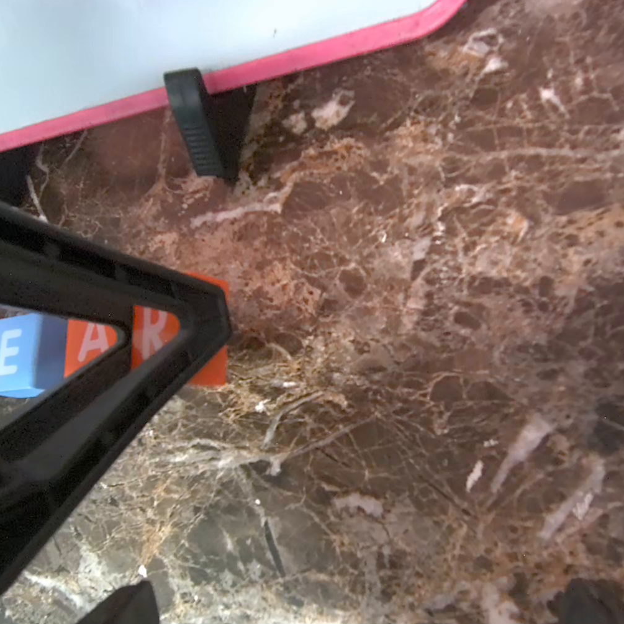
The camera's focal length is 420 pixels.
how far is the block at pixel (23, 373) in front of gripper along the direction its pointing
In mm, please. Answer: about 87 mm
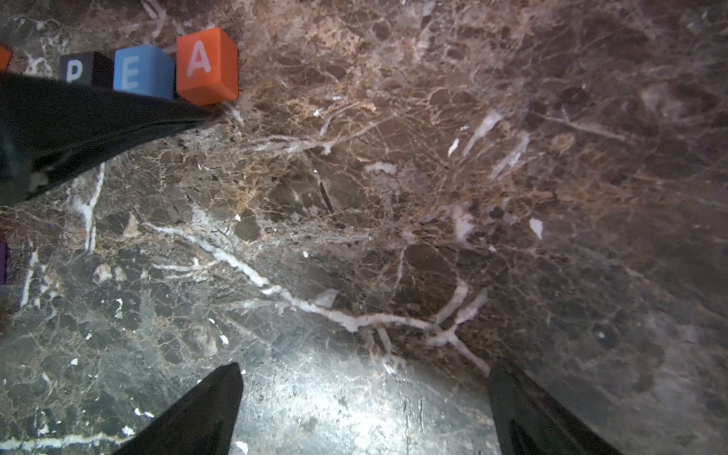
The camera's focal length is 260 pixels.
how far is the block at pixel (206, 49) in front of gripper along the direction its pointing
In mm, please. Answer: about 103 mm
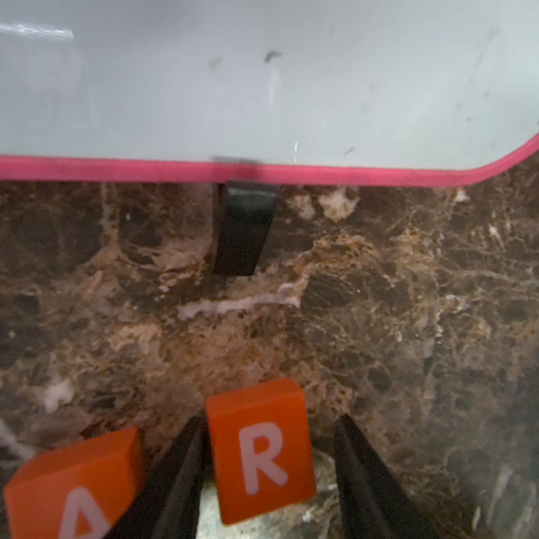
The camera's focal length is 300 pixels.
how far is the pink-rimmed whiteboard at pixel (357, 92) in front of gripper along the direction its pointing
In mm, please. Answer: about 22 mm
